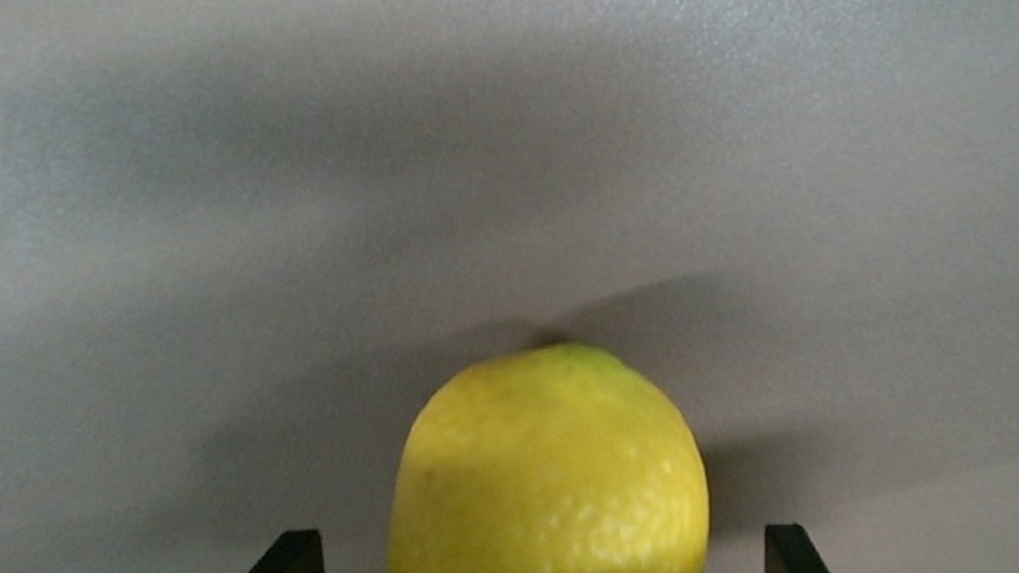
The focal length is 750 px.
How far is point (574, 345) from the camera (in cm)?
15.6
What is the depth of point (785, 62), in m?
0.155
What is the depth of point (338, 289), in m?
0.165
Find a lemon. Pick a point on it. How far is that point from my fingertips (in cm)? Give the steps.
Where the fingertips would meet: at (546, 537), depth ≈ 16.4 cm
Lemon: at (549, 527), depth ≈ 12.2 cm
Forward = object depth − fingertip depth = 12.2 − 16.4 = -4.2 cm
Right of the fingertips ≈ 0.3 cm
Down from the fingertips ≈ -1.7 cm
Total distance = √(forward² + right² + down²) = √((-4.2)² + 0.3² + (-1.7)²) = 4.5 cm
